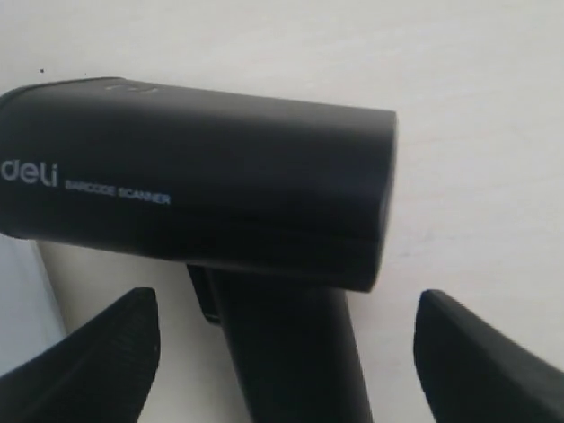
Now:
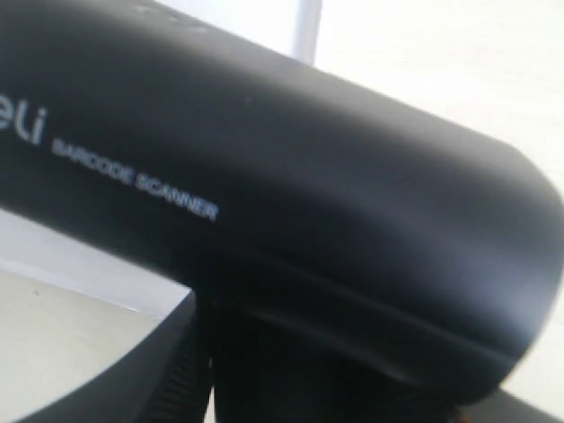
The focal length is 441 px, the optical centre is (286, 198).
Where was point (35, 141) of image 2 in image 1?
moved
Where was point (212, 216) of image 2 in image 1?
moved
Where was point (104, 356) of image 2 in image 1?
out of view
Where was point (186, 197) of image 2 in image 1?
moved
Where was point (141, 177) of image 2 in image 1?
moved
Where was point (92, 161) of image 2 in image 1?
moved
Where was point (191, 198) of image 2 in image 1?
moved
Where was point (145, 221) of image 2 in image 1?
moved
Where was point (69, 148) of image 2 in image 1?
moved
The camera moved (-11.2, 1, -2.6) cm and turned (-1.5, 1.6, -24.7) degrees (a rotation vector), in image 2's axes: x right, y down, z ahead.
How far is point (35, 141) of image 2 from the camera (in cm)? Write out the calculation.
Match in image 1: it moved, so can't triangulate
Depth by eye ~ 6.1 cm
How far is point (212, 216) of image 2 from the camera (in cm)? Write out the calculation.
Match in image 1: it moved, so can't triangulate
Depth by eye ~ 6.0 cm
